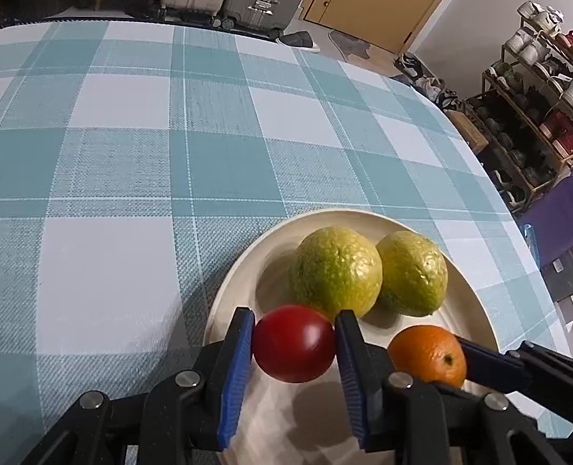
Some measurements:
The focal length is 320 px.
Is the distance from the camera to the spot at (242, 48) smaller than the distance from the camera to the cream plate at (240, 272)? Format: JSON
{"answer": false}
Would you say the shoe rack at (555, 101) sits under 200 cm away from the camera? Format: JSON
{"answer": true}
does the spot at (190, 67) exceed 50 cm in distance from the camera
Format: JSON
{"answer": false}
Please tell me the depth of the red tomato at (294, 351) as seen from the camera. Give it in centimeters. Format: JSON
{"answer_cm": 10.6}
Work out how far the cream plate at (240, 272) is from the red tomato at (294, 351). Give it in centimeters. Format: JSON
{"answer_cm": 5.2}
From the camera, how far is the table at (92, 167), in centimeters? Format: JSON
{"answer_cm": 17.2}
